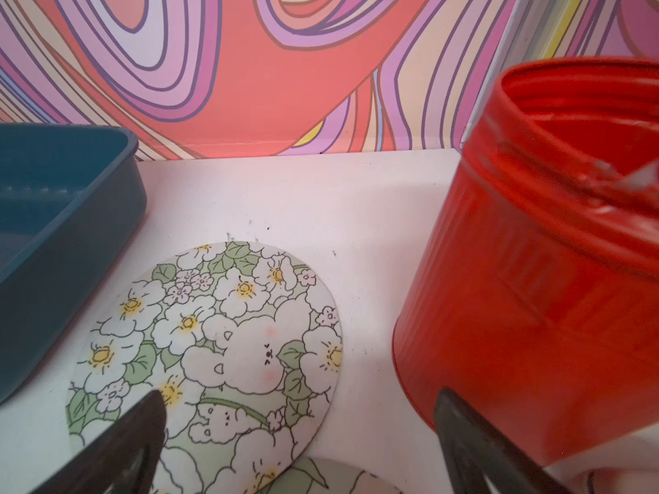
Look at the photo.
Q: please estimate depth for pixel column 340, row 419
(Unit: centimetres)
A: 16.3 centimetres.
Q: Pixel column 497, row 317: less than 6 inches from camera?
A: Yep.
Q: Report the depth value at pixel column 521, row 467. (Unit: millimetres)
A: 66 millimetres.
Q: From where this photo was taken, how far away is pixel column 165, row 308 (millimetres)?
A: 200 millimetres.
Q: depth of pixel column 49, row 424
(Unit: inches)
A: 5.6 inches.
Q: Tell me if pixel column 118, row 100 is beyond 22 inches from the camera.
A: Nope.
